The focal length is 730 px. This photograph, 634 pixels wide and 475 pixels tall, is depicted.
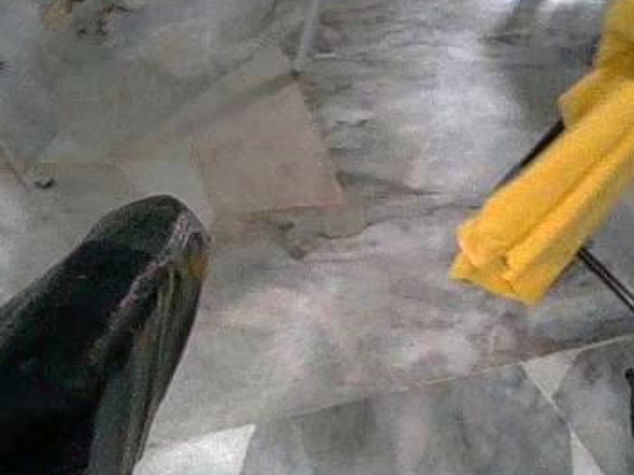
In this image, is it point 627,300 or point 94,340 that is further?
point 627,300

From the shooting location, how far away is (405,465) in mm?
881

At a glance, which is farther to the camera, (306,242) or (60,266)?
(306,242)

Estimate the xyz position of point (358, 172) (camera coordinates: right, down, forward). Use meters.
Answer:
(0.064, -0.097, 1.114)

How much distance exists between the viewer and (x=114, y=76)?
1.048m

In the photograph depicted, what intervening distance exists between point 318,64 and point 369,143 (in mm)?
167

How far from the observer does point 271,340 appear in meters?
0.915

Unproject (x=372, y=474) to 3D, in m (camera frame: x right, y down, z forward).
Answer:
(0.068, 0.287, 0.863)

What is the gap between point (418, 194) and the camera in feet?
3.707

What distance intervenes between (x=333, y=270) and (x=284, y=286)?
3.03 inches

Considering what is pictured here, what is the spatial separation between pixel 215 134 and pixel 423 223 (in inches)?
12.99

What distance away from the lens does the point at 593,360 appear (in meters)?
1.057

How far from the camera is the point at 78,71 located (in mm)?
1031

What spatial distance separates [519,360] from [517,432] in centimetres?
11.1

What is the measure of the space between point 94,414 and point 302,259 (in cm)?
93.1

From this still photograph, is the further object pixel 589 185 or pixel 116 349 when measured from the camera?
pixel 589 185

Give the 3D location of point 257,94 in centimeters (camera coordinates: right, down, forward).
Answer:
(-8.8, -21.3, 112.9)

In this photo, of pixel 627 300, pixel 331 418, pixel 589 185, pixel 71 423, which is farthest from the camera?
pixel 627 300

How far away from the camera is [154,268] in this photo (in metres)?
0.078

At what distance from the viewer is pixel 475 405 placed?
95.5 centimetres

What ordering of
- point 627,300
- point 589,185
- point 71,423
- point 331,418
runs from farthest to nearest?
point 627,300 → point 331,418 → point 589,185 → point 71,423

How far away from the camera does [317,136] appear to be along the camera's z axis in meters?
1.126

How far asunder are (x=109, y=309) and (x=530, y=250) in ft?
2.107
